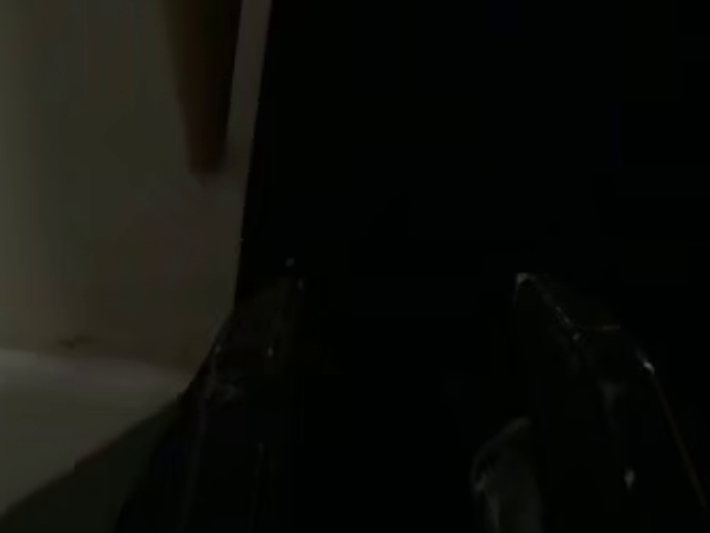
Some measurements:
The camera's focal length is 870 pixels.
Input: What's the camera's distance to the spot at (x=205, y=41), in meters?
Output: The spot at (x=205, y=41) is at a depth of 0.484 m.
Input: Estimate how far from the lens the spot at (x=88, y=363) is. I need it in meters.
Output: The range from the camera to the spot at (x=88, y=363) is 0.670 m.
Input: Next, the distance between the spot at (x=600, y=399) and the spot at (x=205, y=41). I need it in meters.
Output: The Euclidean distance from the spot at (x=600, y=399) to the spot at (x=205, y=41) measures 0.437 m.
